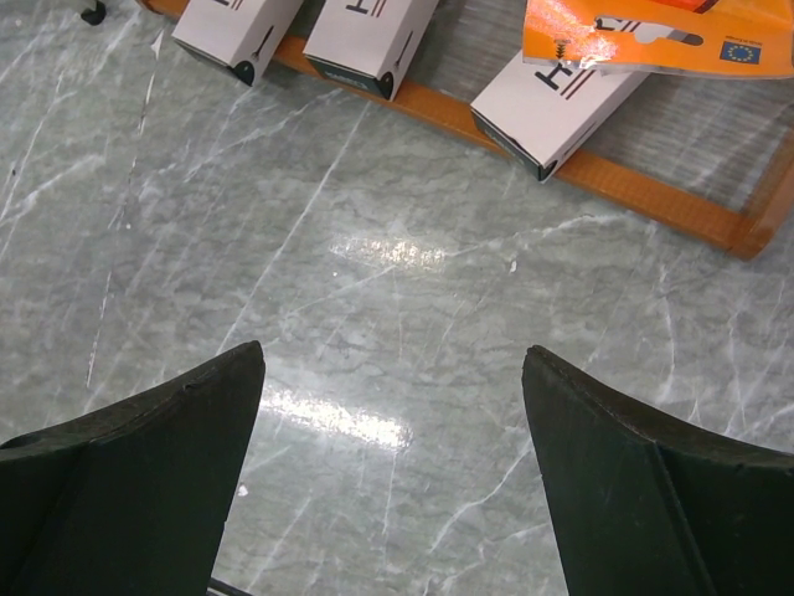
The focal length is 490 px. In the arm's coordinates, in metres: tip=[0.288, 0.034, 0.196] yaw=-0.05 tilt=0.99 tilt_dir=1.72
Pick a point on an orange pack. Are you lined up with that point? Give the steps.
Orange pack: at (717, 37)
Going straight down, the gripper lands at: (483, 346)
Offset right in the picture ≈ 0.093 m
Offset up in the picture ≈ 0.087 m
Picture right, in the arm's axes = (cos(yaw), sin(yaw)) = (cos(-0.05), sin(-0.05)) = (0.999, -0.050)
Picture up, in the arm's axes = (-sin(yaw), cos(yaw)) = (0.050, 0.999)
Move = offset right × picture right + offset up × picture up = 0.093 × (0.999, -0.050) + 0.087 × (0.050, 0.999) = (0.097, 0.082) m
New position = tip + move = (0.288, 0.034) + (0.097, 0.082) = (0.385, 0.116) m
Distance to move = √(0.097² + 0.082²) = 0.127 m
Lined up (within 0.02 m)? 0.127 ≥ 0.02, so no
